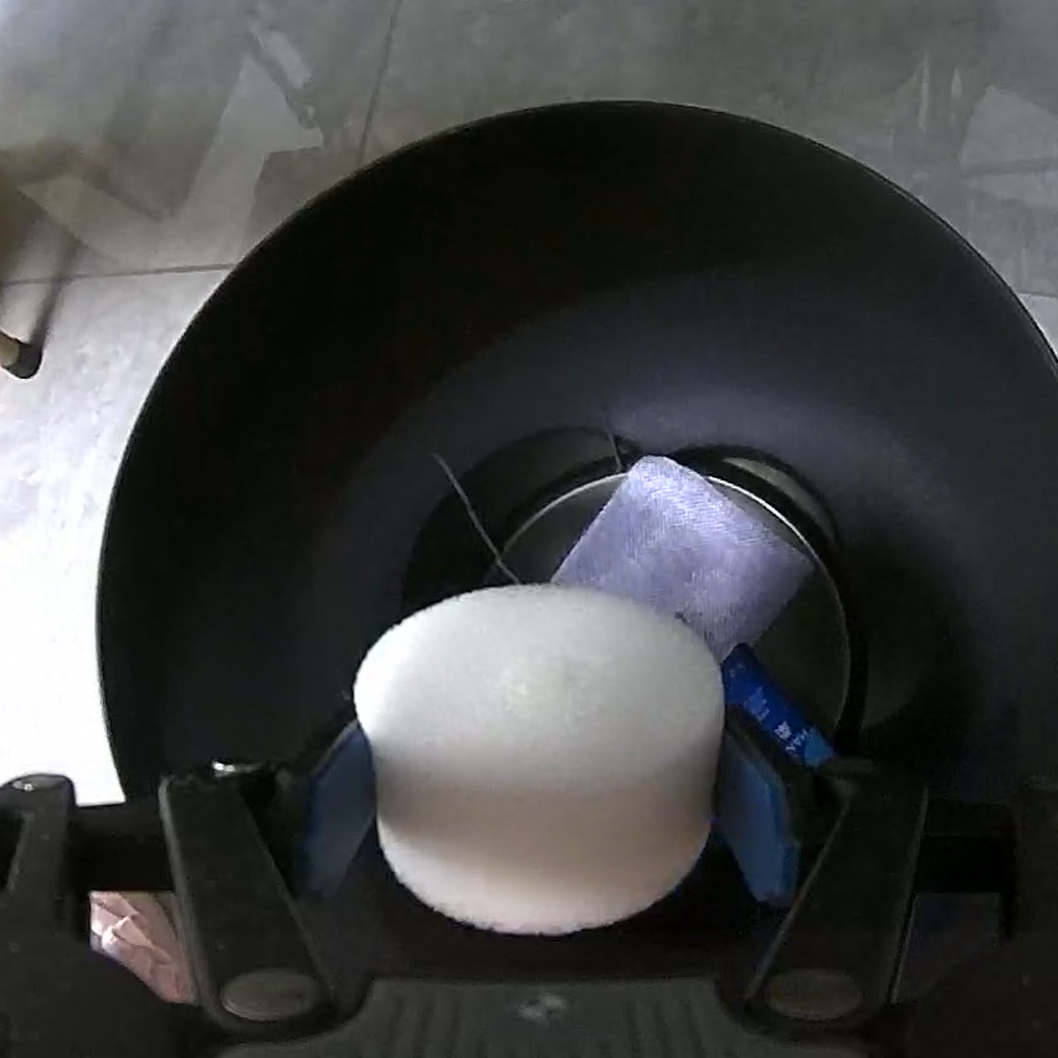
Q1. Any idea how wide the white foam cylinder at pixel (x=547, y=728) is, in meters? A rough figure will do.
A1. about 0.05 m

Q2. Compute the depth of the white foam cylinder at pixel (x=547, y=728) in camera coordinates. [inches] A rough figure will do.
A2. about 4 in

